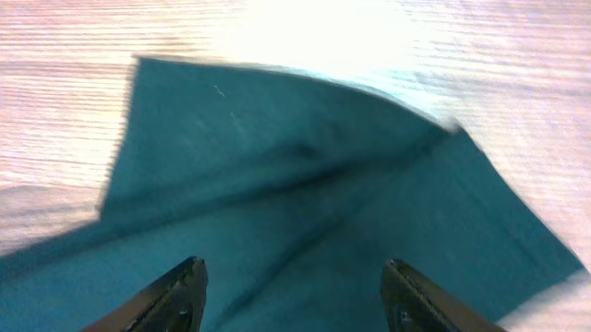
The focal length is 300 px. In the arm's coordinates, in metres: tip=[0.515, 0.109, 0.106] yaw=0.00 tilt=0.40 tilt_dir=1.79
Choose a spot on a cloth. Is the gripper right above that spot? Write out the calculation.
Cloth: at (305, 184)
Going straight down, the gripper lands at: (307, 211)
Error right in the image: about -0.002 m
Error up in the image: about 0.018 m
Image right, in the arm's axes = (cos(yaw), sin(yaw)) = (cos(0.00), sin(0.00)) = (1.000, 0.000)
Image up, in the arm's axes = (-sin(yaw), cos(yaw)) = (0.000, 1.000)
Move = error right * image right + error up * image up = -0.002 * (1.000, 0.000) + 0.018 * (0.000, 1.000) = (-0.002, 0.018) m
Target = tip + move = (0.515, 0.109) + (-0.002, 0.018) = (0.513, 0.127) m
Length of the move = sqrt((-0.002)^2 + 0.018^2) = 0.018 m
Lined up (within 0.02 m)? 0.018 < 0.02, so yes
